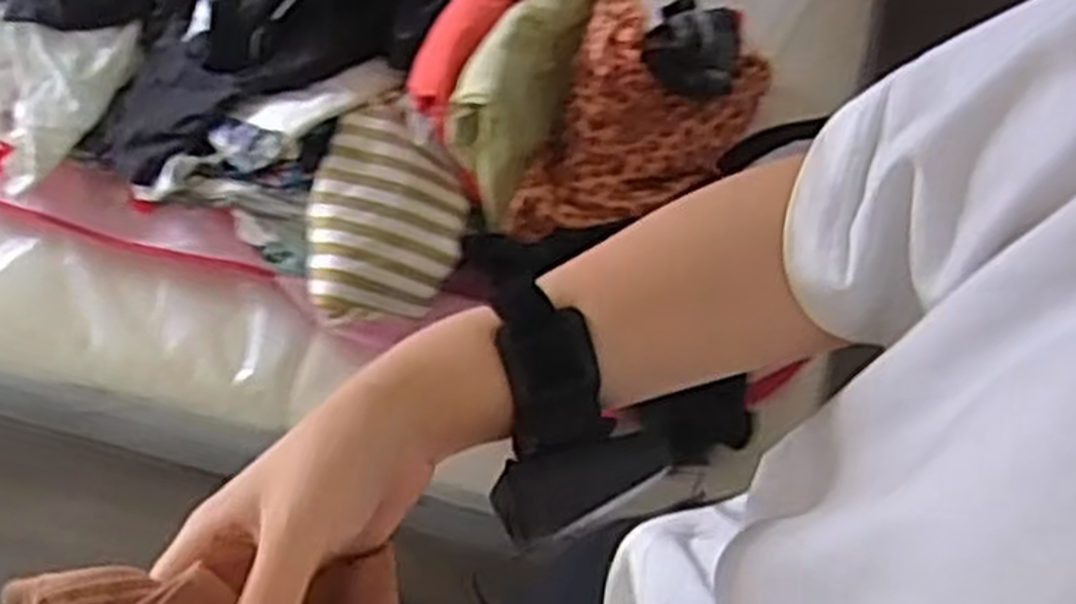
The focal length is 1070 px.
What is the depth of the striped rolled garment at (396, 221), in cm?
94.7
